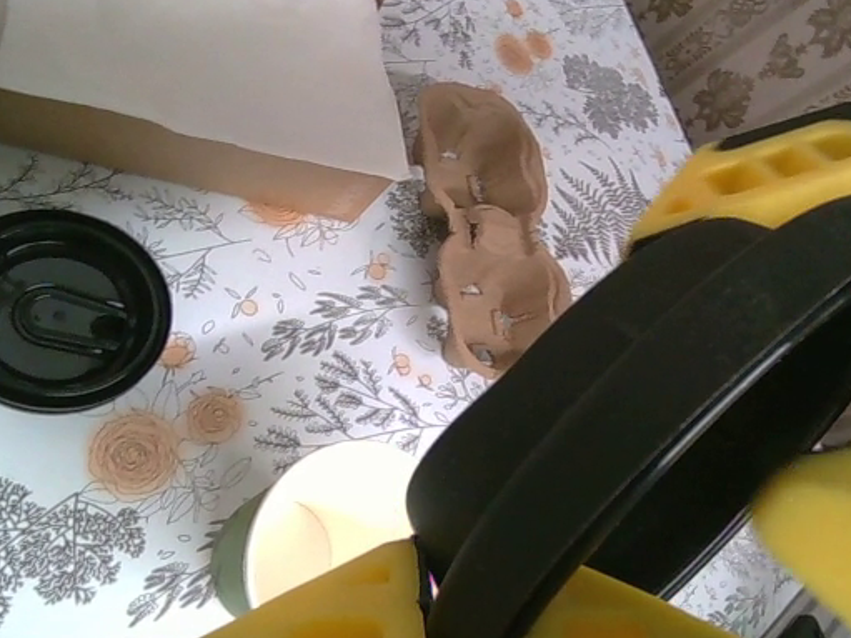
Sorting the image centre and the black lid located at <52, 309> by x descending, which comes first, the object or the centre?
the centre
A stop to keep the black lid from being shoved away by the gripper should go on which side of the black lid, left or right, in the camera's view?
left
In an upside-down mirrored copy of this picture, flipped only top to bottom, which half holds the part of the napkin box located at <100, 137>: right or left?
left
